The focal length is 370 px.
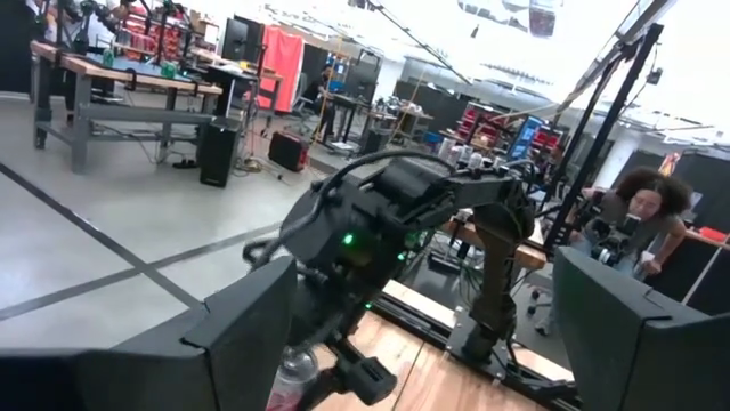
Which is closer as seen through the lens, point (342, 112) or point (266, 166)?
point (266, 166)

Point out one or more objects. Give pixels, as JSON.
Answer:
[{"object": "person", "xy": [633, 211]}]

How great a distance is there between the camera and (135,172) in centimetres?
324.2

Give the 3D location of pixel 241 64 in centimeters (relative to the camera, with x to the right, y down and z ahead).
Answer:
(-149.7, -170.9, 436.8)

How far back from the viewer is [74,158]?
2886 millimetres

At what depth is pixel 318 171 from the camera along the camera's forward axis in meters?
4.888

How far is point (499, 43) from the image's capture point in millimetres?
4821

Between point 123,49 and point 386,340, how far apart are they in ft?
12.063

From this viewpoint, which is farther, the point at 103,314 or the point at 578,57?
the point at 578,57

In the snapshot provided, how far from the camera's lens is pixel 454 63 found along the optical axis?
16.604ft

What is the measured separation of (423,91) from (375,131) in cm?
87.2

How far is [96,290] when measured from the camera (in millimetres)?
1807

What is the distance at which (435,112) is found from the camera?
17.090 ft

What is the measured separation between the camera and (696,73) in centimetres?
377.7

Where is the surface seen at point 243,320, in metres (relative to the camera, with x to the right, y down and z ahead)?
(-0.024, 0.021, 0.070)

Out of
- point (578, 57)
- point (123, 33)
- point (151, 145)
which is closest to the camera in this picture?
point (123, 33)

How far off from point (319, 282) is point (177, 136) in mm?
4088

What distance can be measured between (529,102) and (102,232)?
16.007 ft
